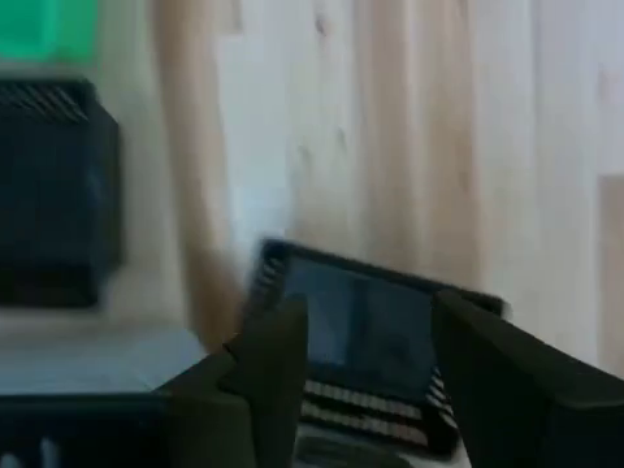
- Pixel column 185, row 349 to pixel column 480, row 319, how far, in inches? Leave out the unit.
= 8.5
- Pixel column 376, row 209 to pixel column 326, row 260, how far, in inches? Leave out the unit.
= 2.4
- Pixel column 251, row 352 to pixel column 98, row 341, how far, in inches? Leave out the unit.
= 9.6
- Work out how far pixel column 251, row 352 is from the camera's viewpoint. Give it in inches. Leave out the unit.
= 2.8
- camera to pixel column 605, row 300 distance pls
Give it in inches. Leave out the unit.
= 11.8
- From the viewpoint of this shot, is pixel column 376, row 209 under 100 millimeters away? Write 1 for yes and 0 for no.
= 0
